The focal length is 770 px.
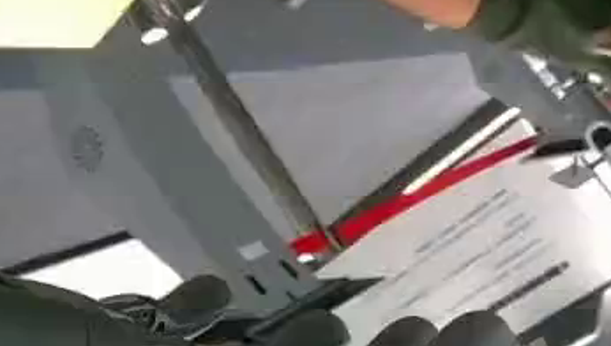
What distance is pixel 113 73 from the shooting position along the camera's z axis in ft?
5.27

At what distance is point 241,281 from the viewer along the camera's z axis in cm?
145.9

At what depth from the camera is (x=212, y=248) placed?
4.886 ft

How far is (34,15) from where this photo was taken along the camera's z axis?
59.8 centimetres

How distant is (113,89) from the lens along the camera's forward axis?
158.8 cm
